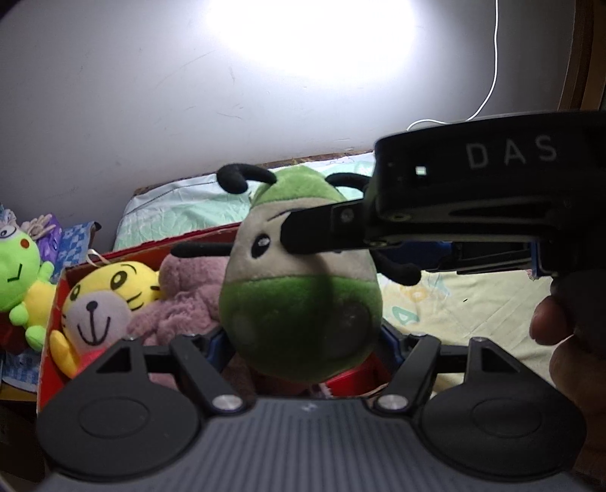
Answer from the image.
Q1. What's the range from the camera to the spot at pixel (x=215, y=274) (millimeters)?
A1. 213 millimetres

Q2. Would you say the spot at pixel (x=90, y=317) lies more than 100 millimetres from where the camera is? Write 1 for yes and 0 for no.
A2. 1

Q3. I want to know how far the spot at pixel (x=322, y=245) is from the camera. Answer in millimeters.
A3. 102 millimetres

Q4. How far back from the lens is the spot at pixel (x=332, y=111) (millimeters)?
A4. 636 millimetres

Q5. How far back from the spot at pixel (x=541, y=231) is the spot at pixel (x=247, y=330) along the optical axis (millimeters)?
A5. 51 millimetres

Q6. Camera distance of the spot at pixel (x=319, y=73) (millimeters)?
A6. 556 millimetres

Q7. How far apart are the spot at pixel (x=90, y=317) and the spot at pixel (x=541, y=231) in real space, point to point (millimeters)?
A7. 283 millimetres

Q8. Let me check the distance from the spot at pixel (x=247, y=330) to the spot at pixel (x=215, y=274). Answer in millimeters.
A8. 114 millimetres

